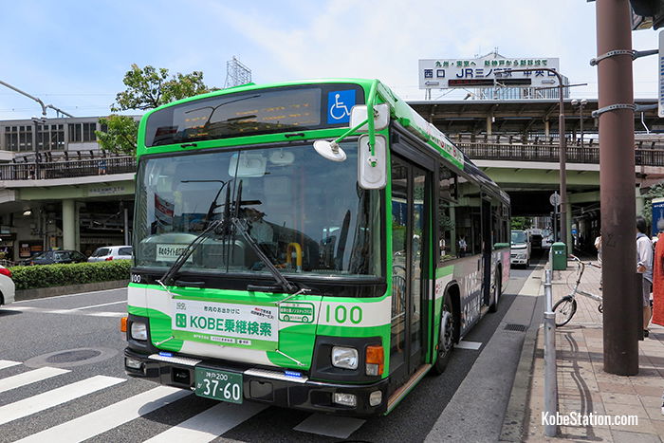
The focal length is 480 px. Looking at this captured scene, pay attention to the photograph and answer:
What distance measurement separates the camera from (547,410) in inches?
161

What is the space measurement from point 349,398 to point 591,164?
27.8 metres

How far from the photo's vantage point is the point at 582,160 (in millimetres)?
27031

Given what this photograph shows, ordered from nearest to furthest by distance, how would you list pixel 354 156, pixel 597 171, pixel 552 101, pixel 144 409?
pixel 354 156 → pixel 144 409 → pixel 597 171 → pixel 552 101

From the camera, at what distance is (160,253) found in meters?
4.50

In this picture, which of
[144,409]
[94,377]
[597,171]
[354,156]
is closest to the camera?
[354,156]

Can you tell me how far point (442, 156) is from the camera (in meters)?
5.81

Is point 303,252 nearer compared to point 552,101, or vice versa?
point 303,252

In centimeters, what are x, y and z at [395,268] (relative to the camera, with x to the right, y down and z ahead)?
(54, 41, 414)

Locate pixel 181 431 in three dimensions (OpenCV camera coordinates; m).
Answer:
(-1.34, 1.87, 4.29)

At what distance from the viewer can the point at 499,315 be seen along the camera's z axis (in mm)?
10719

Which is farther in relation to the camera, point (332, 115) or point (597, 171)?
point (597, 171)

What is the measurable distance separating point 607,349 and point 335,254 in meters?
3.79

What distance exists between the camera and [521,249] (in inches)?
953

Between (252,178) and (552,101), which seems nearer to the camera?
(252,178)

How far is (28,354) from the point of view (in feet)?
23.7

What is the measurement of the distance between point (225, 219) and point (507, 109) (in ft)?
131

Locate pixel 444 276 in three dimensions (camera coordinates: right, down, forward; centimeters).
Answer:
(136, 66, 579)

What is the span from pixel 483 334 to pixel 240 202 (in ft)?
20.4

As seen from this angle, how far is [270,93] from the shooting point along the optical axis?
14.1 feet

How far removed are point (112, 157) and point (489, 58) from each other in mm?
35689

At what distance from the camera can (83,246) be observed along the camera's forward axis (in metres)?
38.0

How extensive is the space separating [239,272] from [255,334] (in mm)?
529
